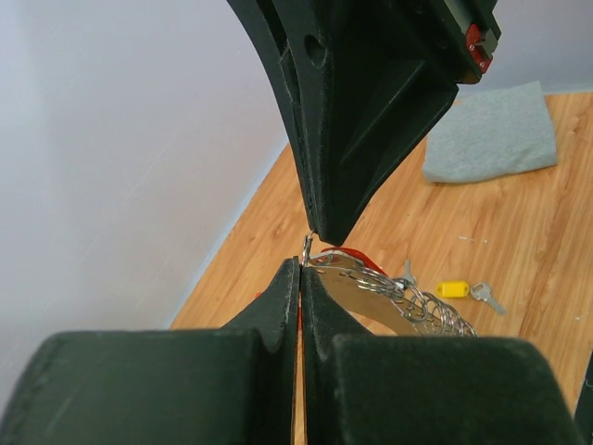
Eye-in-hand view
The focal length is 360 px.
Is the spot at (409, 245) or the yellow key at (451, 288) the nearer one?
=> The yellow key at (451, 288), it seems.
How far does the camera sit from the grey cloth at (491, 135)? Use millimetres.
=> 585 millimetres.
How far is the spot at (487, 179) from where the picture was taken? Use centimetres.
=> Somewhere near 56.9 centimetres.
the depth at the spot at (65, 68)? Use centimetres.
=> Approximately 60.8 centimetres.
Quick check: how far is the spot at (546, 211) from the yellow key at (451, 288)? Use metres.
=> Close to 0.168 metres.
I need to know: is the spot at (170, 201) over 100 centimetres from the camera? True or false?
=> False.
